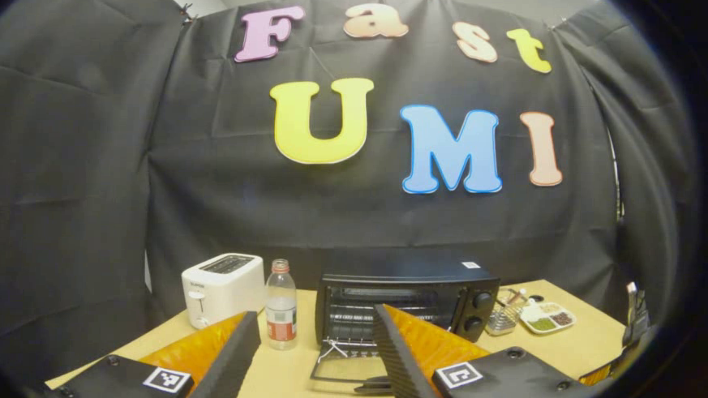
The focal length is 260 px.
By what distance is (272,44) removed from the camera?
2.732ft

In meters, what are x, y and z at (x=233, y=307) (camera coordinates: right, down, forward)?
(-0.256, 0.279, 0.485)

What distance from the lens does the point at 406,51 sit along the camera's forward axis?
2.713ft

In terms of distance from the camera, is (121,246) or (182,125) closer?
(121,246)

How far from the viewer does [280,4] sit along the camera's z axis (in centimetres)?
83.0

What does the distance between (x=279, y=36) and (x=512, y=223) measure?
1209 mm

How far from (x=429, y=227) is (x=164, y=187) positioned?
38.06 inches

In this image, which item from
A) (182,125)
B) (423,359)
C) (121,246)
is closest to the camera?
(423,359)

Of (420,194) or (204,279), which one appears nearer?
(204,279)

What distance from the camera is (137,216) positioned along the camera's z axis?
2.216ft

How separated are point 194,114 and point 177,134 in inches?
4.49

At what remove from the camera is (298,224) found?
813mm

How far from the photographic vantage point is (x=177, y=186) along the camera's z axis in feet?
2.629

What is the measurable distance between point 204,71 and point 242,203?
2.159 feet

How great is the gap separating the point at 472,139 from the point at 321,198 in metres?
0.566

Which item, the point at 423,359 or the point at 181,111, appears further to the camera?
the point at 181,111

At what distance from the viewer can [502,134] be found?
0.818 m

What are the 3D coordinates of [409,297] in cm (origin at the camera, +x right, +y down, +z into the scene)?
(15.5, 29.0, 62.6)

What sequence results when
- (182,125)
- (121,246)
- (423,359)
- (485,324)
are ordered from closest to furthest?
(423,359) < (485,324) < (121,246) < (182,125)

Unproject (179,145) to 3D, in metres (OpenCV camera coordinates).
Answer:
(-0.654, -0.236, 0.805)

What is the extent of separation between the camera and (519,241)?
0.813m

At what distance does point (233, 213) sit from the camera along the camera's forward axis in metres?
0.811

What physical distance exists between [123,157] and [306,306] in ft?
2.734
